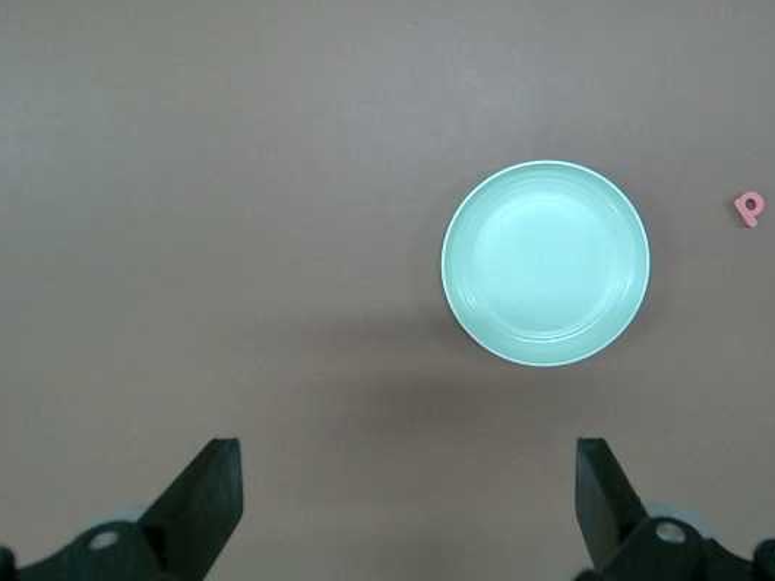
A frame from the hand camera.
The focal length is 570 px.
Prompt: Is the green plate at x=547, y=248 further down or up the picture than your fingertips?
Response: The green plate at x=547, y=248 is further up in the picture.

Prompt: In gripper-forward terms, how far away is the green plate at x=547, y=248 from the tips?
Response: 39.5 centimetres in the pointing direction.

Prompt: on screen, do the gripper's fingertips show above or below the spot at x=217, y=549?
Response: The gripper's fingertips appear above the spot at x=217, y=549 in the image.

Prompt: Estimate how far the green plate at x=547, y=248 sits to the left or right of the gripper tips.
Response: 10.9 centimetres to the right, approximately.

